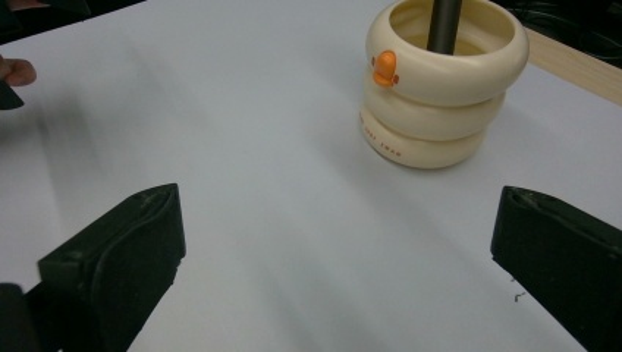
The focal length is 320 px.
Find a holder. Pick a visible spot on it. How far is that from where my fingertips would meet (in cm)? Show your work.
Where the fingertips would meet: pixel (335, 194), depth ≈ 11.2 cm
Holder: pixel (440, 94), depth ≈ 19.1 cm
Forward = object depth - fingertip depth = 19.1 - 11.2 = 7.9 cm
Right of the fingertips ≈ 6.9 cm
Down from the fingertips ≈ -5.5 cm
Straight-line distance = √(forward² + right² + down²) = √(7.9² + 6.9² + (-5.5)²) = 11.8 cm
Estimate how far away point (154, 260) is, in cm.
7.0
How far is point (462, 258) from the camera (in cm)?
21.2
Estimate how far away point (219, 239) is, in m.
0.23
